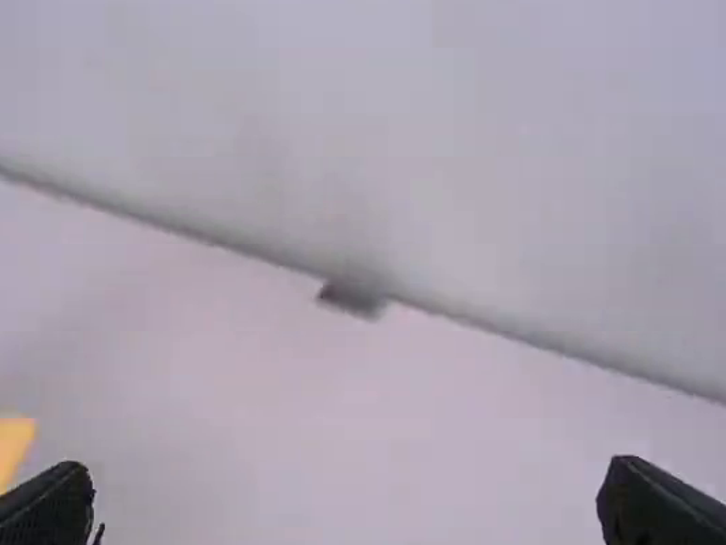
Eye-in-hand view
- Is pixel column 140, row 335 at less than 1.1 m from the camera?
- Yes
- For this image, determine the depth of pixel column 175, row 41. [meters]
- Approx. 0.464 m
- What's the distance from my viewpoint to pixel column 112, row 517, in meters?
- Approx. 0.380 m
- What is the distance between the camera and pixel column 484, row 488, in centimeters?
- Approx. 40.0 cm
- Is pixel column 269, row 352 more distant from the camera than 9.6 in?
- Yes
